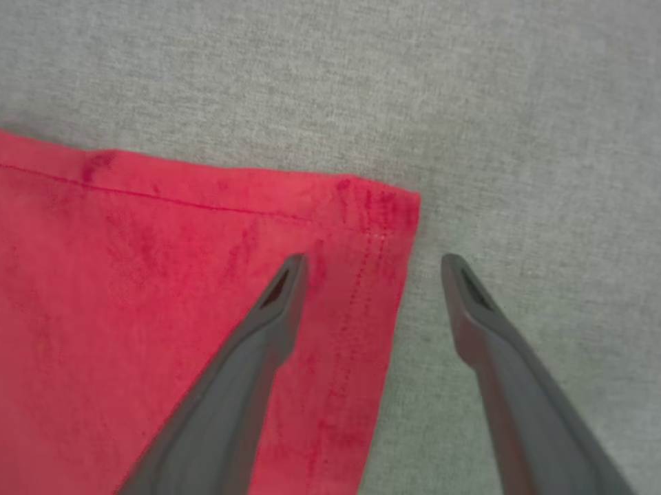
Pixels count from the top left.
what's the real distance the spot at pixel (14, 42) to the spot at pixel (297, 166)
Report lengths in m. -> Around 0.110 meters, point to point.
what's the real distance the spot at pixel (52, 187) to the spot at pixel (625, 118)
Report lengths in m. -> Around 0.206 meters, point to point.
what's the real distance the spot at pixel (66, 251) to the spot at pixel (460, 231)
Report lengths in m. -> Around 0.135 meters, point to point.
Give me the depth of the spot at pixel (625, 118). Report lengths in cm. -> It's 11.2 centimeters away.
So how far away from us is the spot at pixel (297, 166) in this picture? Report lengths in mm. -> Looks like 118 millimeters.
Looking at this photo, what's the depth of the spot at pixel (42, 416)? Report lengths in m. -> Depth: 0.124 meters.
